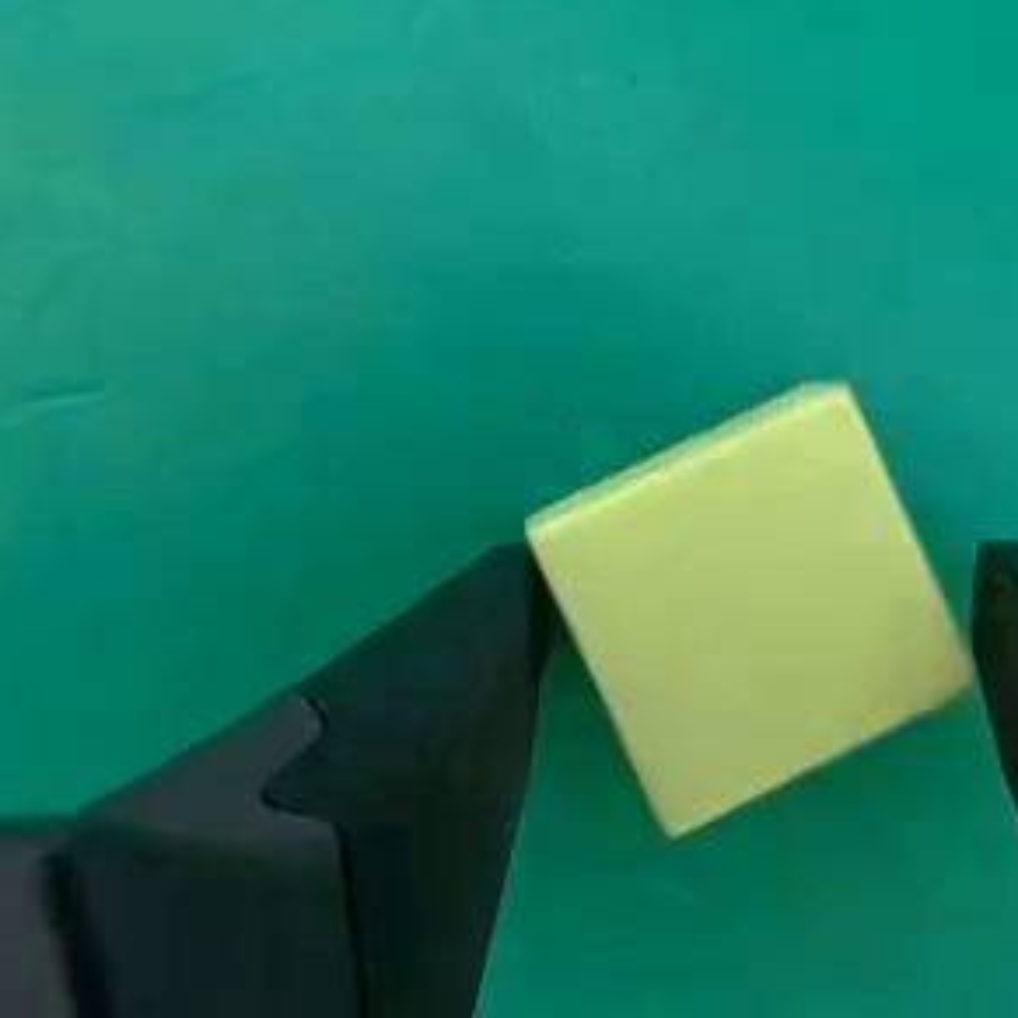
Query: Test: the yellow block width greater than 1.4 centimeters?
Result: Yes.
